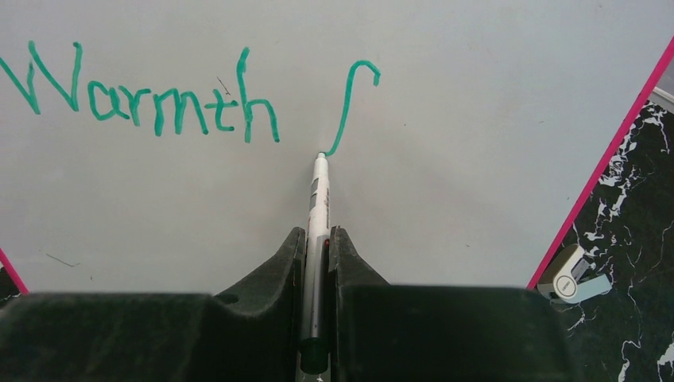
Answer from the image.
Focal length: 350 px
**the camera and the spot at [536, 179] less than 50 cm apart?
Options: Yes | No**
Yes

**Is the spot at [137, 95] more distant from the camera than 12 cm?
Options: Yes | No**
Yes

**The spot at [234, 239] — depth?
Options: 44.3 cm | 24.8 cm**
24.8 cm

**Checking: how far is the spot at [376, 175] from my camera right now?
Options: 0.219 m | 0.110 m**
0.219 m

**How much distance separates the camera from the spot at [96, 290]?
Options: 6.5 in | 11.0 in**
11.0 in

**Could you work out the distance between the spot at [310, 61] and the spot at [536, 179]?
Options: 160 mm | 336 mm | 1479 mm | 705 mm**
160 mm

